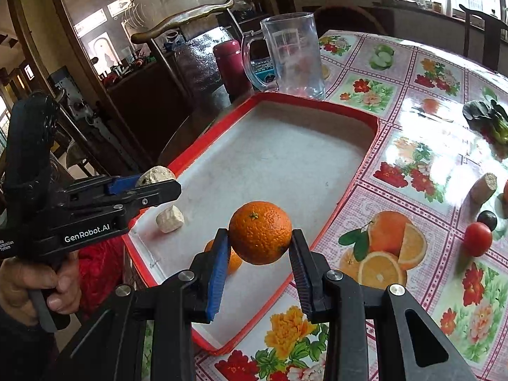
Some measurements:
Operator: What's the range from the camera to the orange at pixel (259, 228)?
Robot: 10.8 cm
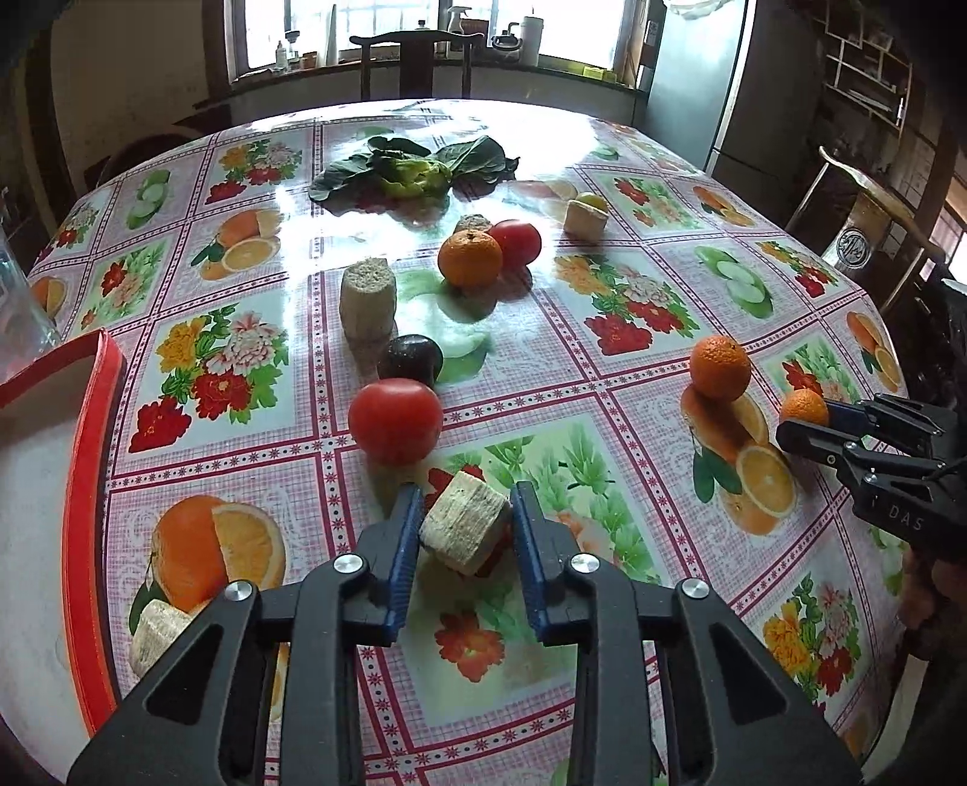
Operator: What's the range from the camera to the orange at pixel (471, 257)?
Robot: 18.8 cm
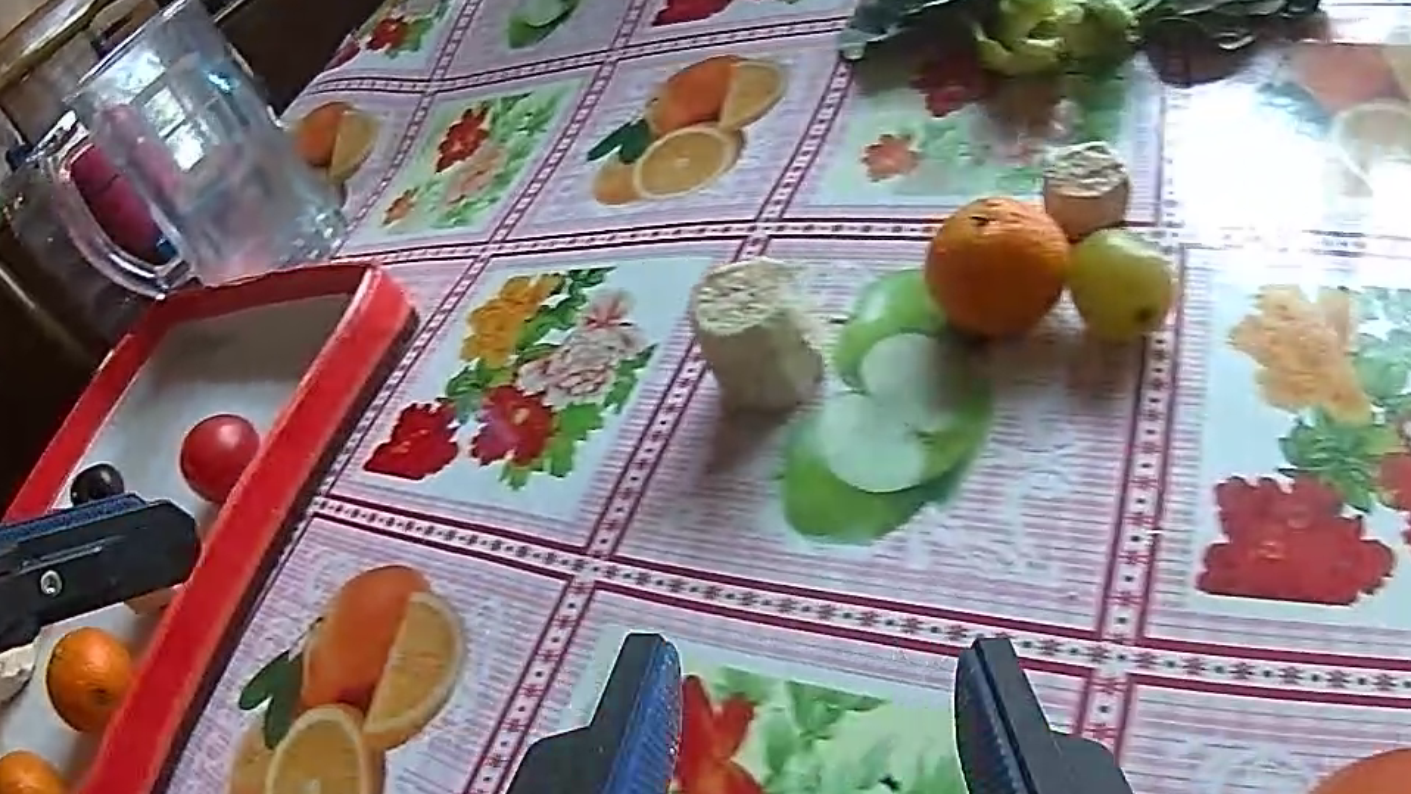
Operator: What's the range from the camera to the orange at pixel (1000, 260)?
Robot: 20.7 cm
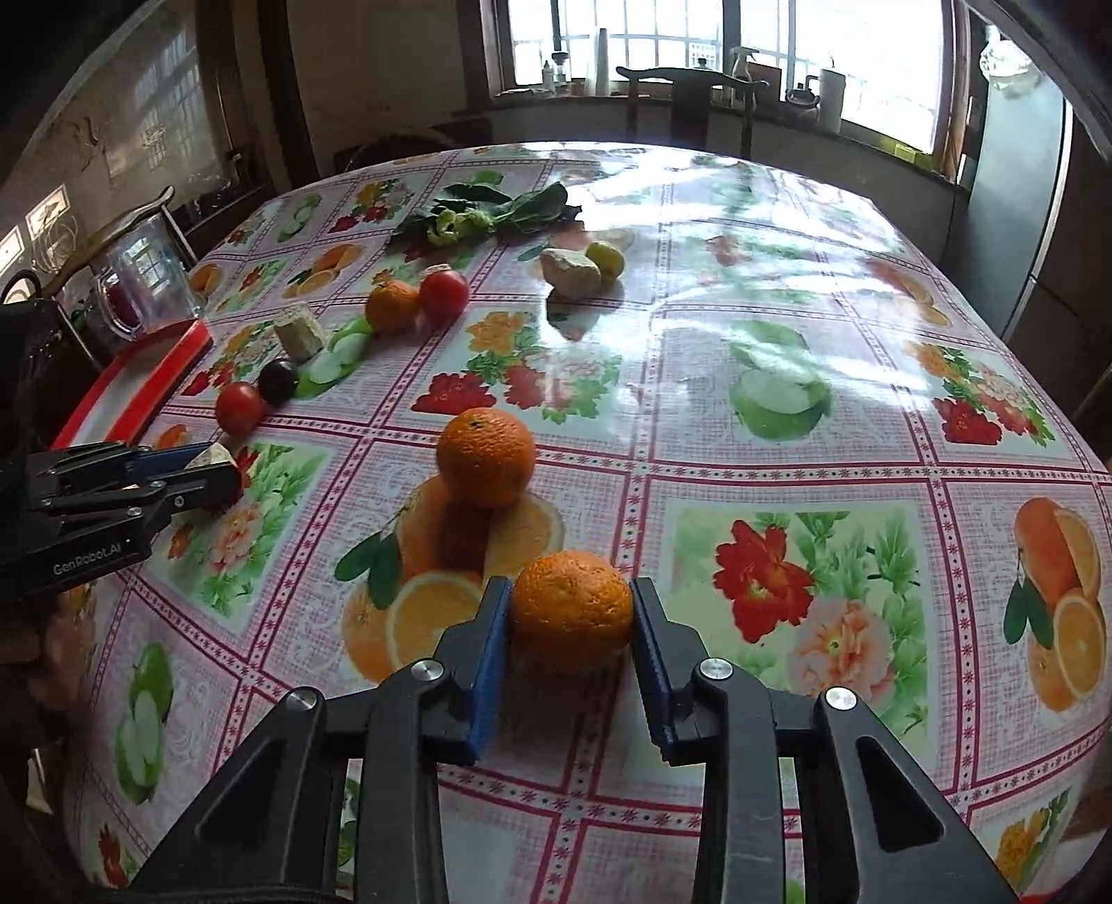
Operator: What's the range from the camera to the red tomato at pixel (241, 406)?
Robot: 18.1 cm
